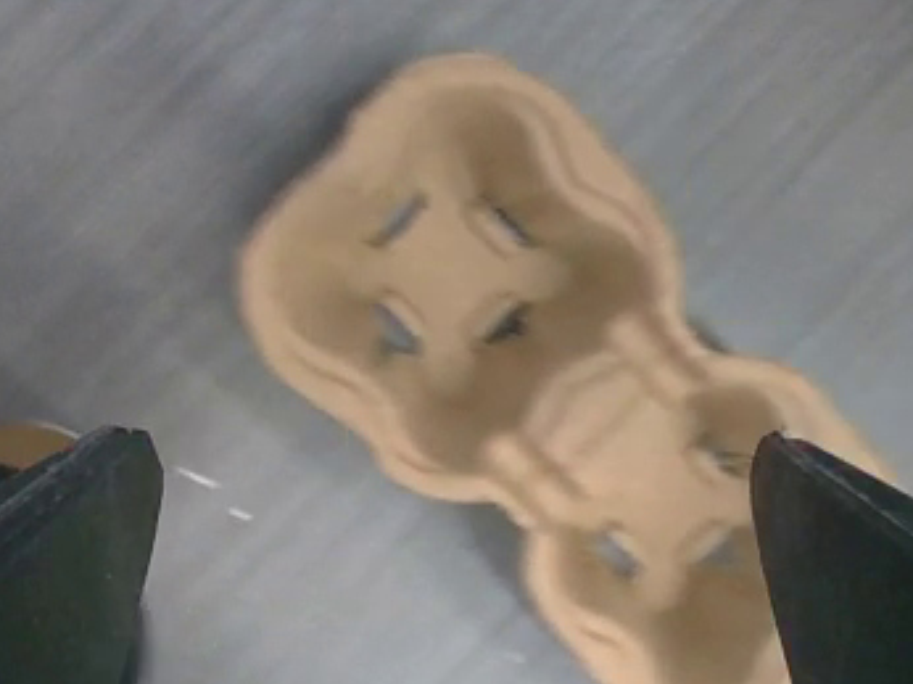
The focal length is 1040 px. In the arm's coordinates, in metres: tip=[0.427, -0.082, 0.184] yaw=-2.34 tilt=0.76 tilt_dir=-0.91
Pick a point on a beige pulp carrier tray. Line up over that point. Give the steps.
Beige pulp carrier tray: pixel (460, 283)
Going straight down, the gripper lands at: (388, 321)
Error right in the picture ≈ 0.023 m
Error up in the picture ≈ 0.011 m
Picture right, in the arm's axes = (cos(yaw), sin(yaw)) = (cos(-2.34), sin(-2.34)) = (-0.696, -0.718)
Picture up, in the arm's axes = (-sin(yaw), cos(yaw)) = (0.718, -0.696)
Move = error right × picture right + error up × picture up = 0.023 × (-0.696, -0.718) + 0.011 × (0.718, -0.696) = (-0.008, -0.024) m
Goal = tip + move = (0.427, -0.082) + (-0.008, -0.024) = (0.419, -0.106) m
Distance to move = √((-0.008)² + (-0.024)²) = 0.025 m
Lined up to begin with (within 0.02 m)? 0.025 ≥ 0.02, so no
